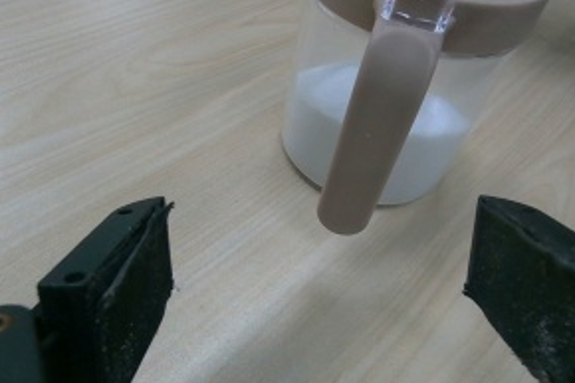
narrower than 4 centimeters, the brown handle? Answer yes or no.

yes

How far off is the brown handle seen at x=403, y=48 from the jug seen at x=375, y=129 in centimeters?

2.2 centimeters

